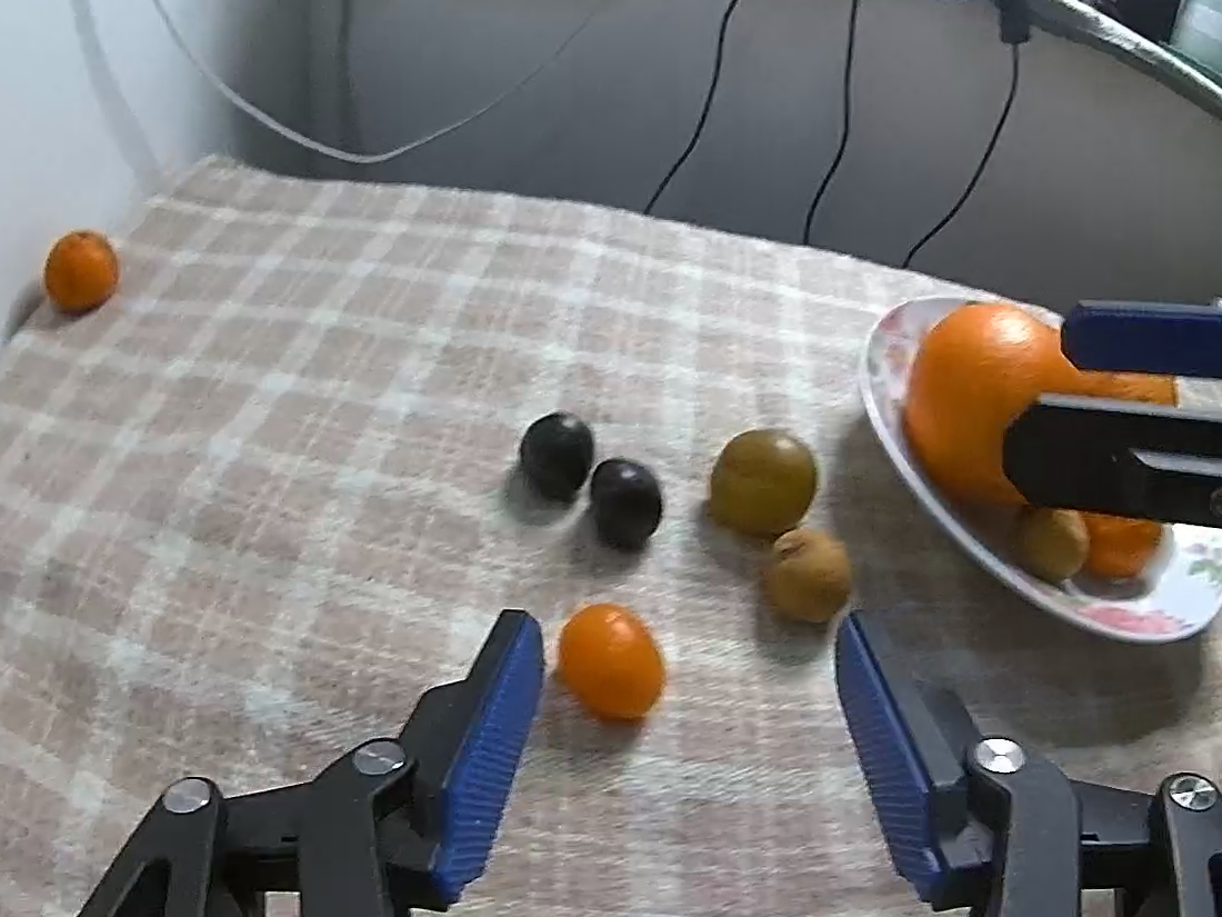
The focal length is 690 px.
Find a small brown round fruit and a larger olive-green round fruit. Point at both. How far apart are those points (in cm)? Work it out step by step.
Small brown round fruit: at (804, 570), depth ≈ 18.4 cm
Larger olive-green round fruit: at (761, 485), depth ≈ 20.2 cm
Difference across the image ≈ 2.5 cm
Depth difference = 20.2 − 18.4 = 1.8 cm
Straight-line distance = √(difference across the image² + depth difference²) = √(2.5² + 1.8²) = 3.1 cm
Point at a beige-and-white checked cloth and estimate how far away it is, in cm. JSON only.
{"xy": [218, 515], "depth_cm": 17.0}
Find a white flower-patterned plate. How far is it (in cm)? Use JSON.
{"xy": [1175, 600], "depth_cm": 19.6}
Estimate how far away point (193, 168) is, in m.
0.29
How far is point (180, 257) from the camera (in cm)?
24.9
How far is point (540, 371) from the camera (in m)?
0.25
